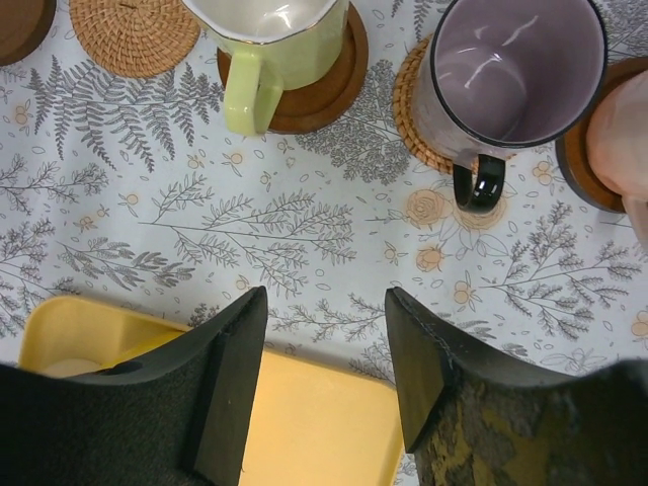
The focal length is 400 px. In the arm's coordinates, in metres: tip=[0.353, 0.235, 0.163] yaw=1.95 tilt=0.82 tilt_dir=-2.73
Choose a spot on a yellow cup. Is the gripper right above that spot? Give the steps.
Yellow cup: pixel (281, 45)
Where the gripper would land: (337, 260)
Gap right in the image ≈ -0.021 m
Gap up in the image ≈ 0.110 m
Image right, in the arm's axes = (cos(yaw), sin(yaw)) = (cos(1.95), sin(1.95)) = (-0.370, 0.929)
Image up, in the arm's axes = (-sin(yaw), cos(yaw)) = (-0.929, -0.370)
Move = gap right × image right + gap up × image up = -0.021 × (-0.370, 0.929) + 0.110 × (-0.929, -0.370) = (-0.094, -0.060) m
Target = tip + move = (0.353, 0.235) + (-0.094, -0.060) = (0.259, 0.175) m
Length of the move = √((-0.094)² + (-0.060)²) = 0.112 m
Lined up (within 0.02 m)? 0.112 ≥ 0.02, so no
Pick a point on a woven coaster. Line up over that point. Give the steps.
Woven coaster: pixel (136, 37)
Where the gripper would land: (337, 260)
Gap right in the image ≈ -0.147 m
Gap up in the image ≈ 0.166 m
Image right, in the arm's axes = (cos(yaw), sin(yaw)) = (cos(1.95), sin(1.95)) = (-0.370, 0.929)
Image up, in the arm's axes = (-sin(yaw), cos(yaw)) = (-0.929, -0.370)
Move = gap right × image right + gap up × image up = -0.147 × (-0.370, 0.929) + 0.166 × (-0.929, -0.370) = (-0.100, -0.198) m
Target = tip + move = (0.353, 0.235) + (-0.100, -0.198) = (0.253, 0.037) m
Length of the move = √((-0.100)² + (-0.198)²) = 0.222 m
Lined up before moving (within 0.02 m)? 0.222 ≥ 0.02, so no
